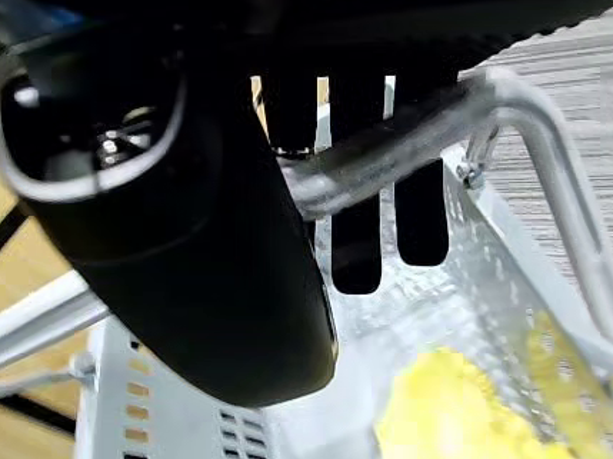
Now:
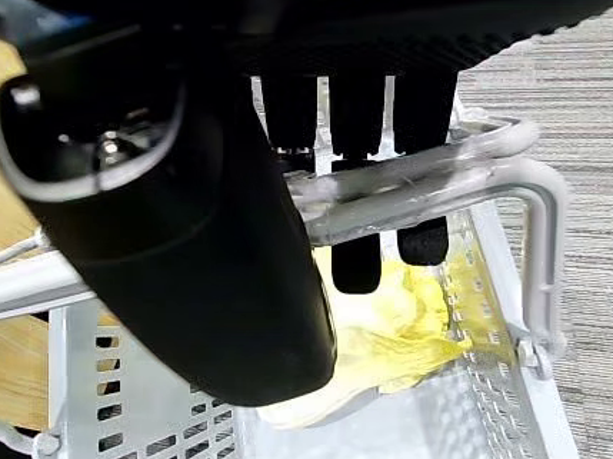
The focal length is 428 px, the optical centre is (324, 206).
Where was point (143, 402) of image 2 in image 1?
out of view
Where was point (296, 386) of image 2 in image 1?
on the gripper
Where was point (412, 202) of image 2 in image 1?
moved
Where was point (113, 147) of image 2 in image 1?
on the gripper
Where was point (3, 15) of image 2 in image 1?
on the gripper
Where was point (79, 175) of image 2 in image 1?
on the gripper
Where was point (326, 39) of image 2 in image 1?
on the gripper
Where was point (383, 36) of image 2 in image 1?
on the gripper
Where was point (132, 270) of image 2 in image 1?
on the gripper
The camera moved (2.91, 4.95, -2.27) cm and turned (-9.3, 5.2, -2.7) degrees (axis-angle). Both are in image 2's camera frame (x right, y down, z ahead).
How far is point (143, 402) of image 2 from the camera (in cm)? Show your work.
Same point in image 1: out of view, so can't triangulate
Depth by eye ≈ 28.7 cm
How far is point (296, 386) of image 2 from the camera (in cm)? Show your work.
Same point in image 1: it moves with the camera, so can't triangulate
Depth by eye ≈ 10.1 cm
